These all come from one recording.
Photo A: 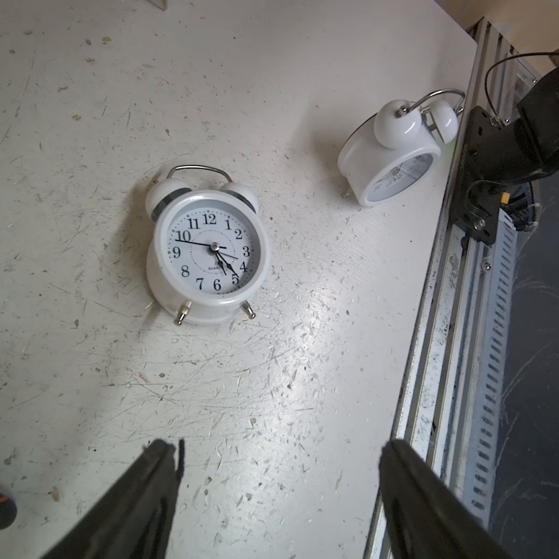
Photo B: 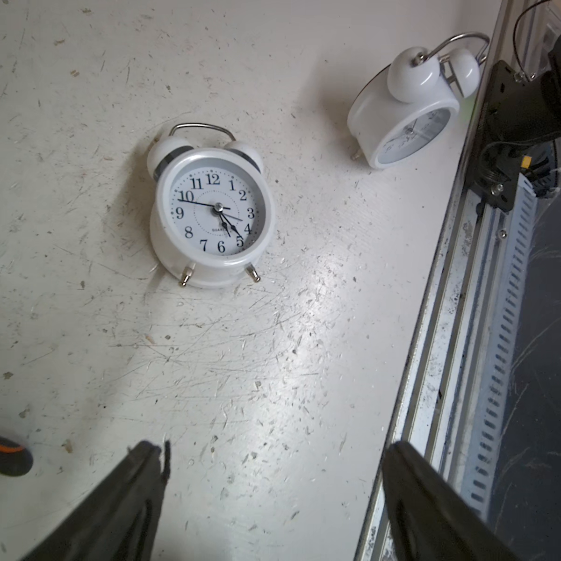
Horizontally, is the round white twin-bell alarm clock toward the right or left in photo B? right
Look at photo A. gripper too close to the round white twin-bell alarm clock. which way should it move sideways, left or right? left
